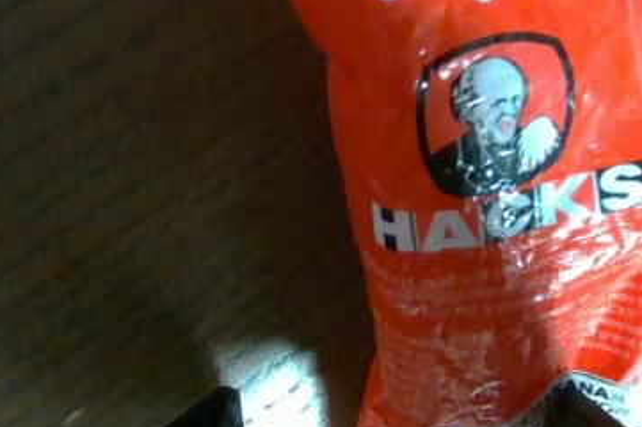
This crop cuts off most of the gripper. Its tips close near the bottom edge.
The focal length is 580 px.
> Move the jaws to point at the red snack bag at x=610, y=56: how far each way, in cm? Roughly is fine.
right 3 / up 6
